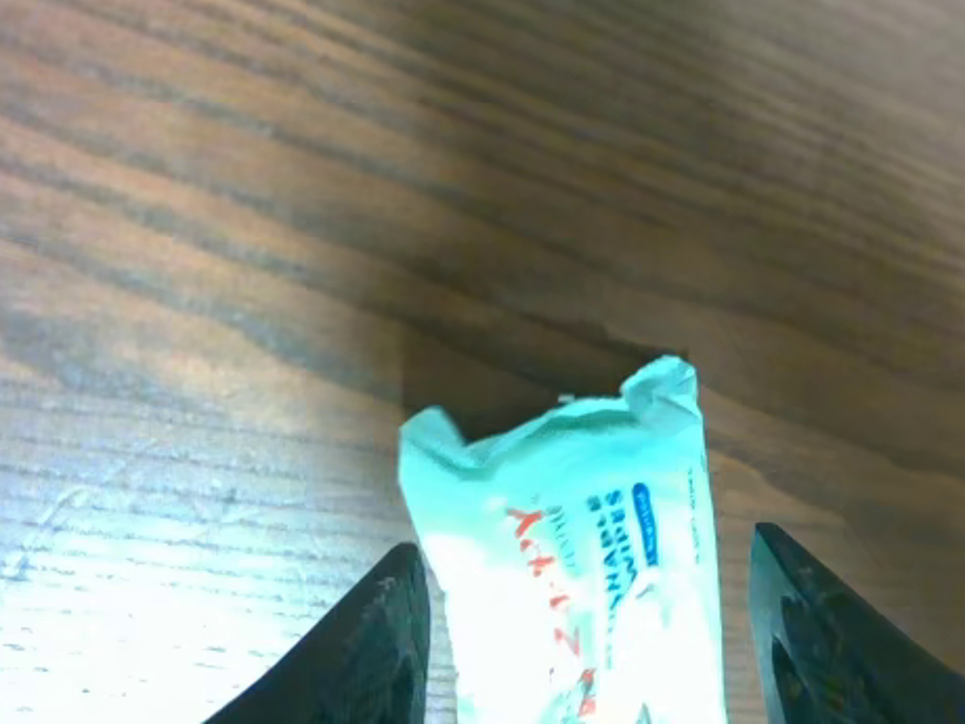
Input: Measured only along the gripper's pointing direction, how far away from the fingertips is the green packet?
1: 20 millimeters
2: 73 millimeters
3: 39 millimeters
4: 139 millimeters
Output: 3
